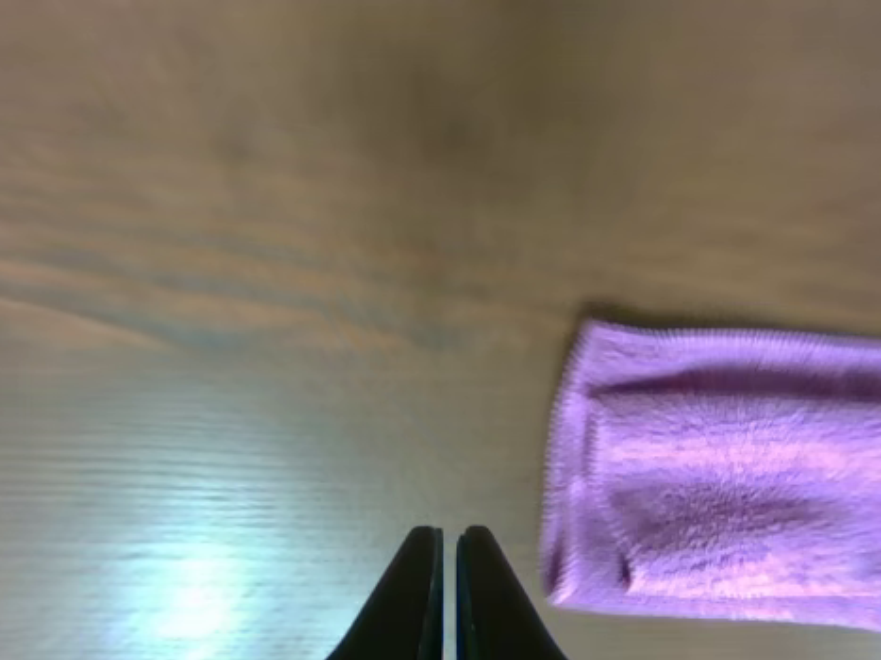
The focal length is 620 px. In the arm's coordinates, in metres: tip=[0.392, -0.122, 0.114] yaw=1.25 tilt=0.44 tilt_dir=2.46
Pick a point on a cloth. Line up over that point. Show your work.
Cloth: at (795, 474)
Where the gripper would land: (384, 414)
Gap right in the picture ≈ 0.168 m
Gap up in the picture ≈ -0.027 m
Picture right, in the arm's axes = (cos(yaw), sin(yaw)) = (cos(1.25), sin(1.25)) = (0.315, 0.949)
Picture up, in the arm's axes = (-sin(yaw), cos(yaw)) = (-0.949, 0.315)
Move = gap right × picture right + gap up × picture up = 0.168 × (0.315, 0.949) + (-0.027) × (-0.949, 0.315) = (0.079, 0.151) m
Goal = tip + move = (0.392, -0.122) + (0.079, 0.151) = (0.471, 0.029) m
Length of the move = √(0.079² + 0.151²) = 0.170 m
Lined up before moving (within 0.02 m)? 0.170 ≥ 0.02, so no
